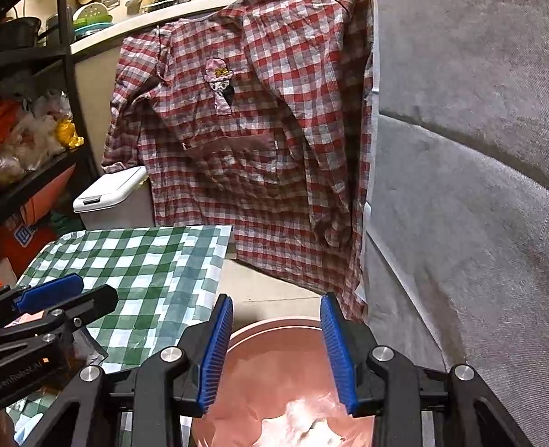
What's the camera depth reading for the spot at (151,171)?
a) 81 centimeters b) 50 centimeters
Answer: a
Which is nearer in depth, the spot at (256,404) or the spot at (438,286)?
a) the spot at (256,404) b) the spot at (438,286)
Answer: b
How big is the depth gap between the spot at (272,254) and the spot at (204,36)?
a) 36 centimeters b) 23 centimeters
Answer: b
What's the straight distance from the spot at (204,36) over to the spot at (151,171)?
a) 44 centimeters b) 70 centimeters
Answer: a
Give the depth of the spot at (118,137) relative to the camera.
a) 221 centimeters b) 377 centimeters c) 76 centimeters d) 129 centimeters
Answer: c
